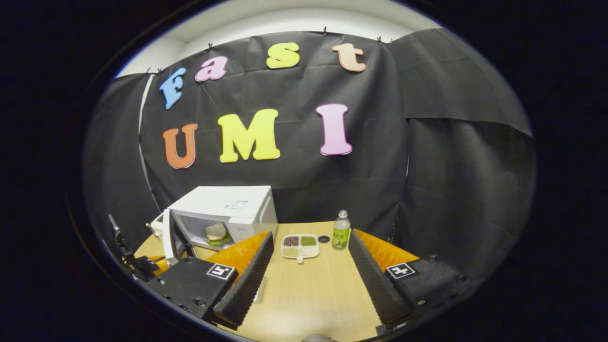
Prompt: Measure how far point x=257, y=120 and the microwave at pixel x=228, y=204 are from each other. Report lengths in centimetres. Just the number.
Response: 52.5

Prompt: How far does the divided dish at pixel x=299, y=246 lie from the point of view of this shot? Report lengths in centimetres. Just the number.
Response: 57.1

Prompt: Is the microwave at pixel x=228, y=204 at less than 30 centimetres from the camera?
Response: No.

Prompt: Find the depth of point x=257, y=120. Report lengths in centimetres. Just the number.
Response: 75.0

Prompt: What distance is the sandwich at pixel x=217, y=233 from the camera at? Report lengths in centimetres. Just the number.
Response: 55.5

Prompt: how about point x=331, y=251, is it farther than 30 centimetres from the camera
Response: Yes.

